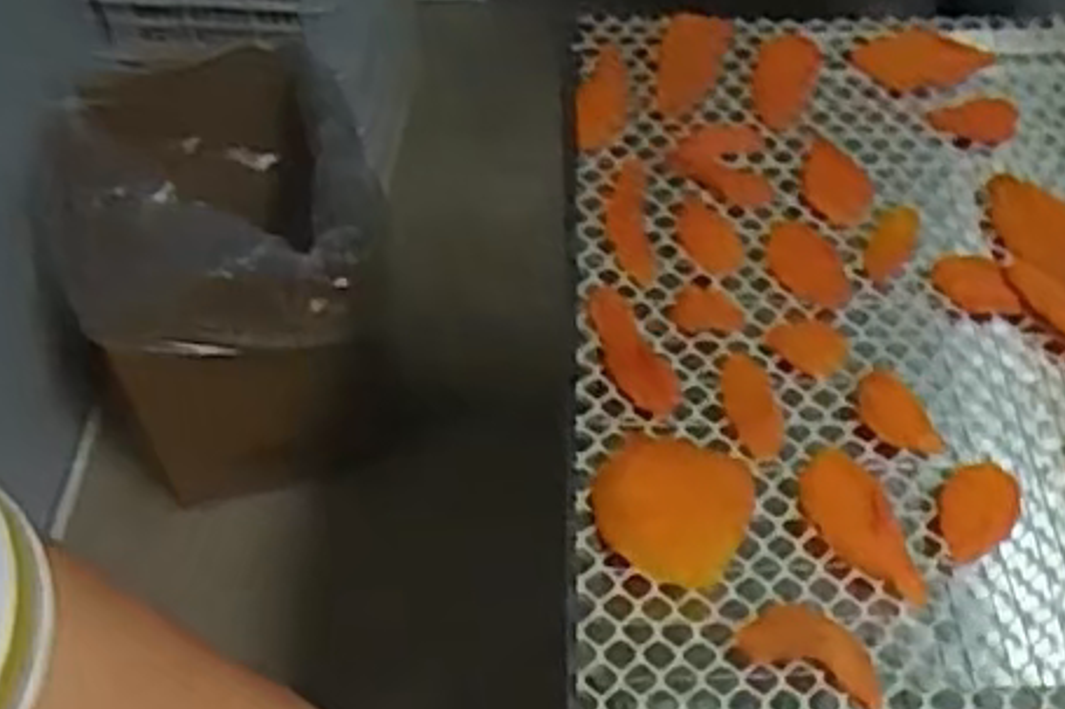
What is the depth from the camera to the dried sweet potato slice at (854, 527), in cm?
70.6
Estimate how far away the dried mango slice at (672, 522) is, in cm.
71.2
